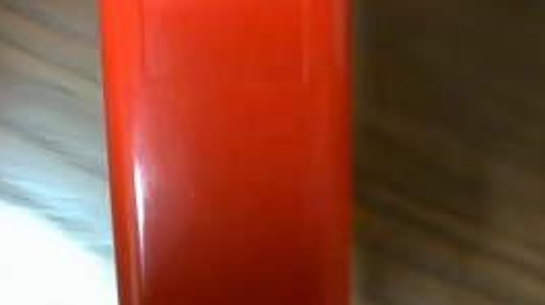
### Depth estimate for point column 484, row 85, please. Answer in mm. Leave out the unit.
139

### Tell me which of point column 3, row 303 and point column 236, row 97 is more distant from the lens.
point column 3, row 303

### closer to camera: point column 176, row 85 or point column 420, row 279?
point column 176, row 85

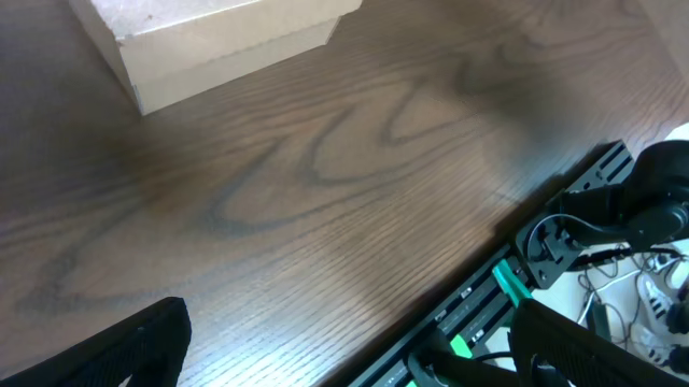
### Depth estimate for point column 365, row 312, please. Answer in mm. Leave out the unit.
316

### Tell me which of point column 638, row 71 and point column 340, row 309 is more distant from the lens.
point column 638, row 71

### closer to camera: point column 214, row 102 or point column 33, row 148?
point column 33, row 148

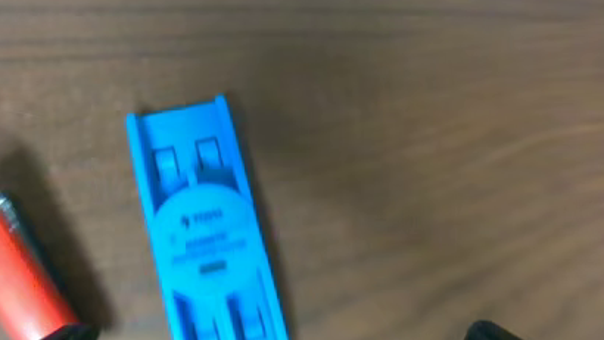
### Depth estimate for point column 265, row 130, please. Answer in mm. Leave out the unit.
263

### Tell me which of point column 183, row 140 and point column 588, row 83 is more distant from the lens.
point column 588, row 83

### closer to camera: point column 40, row 314 or point column 539, row 62?
point column 40, row 314

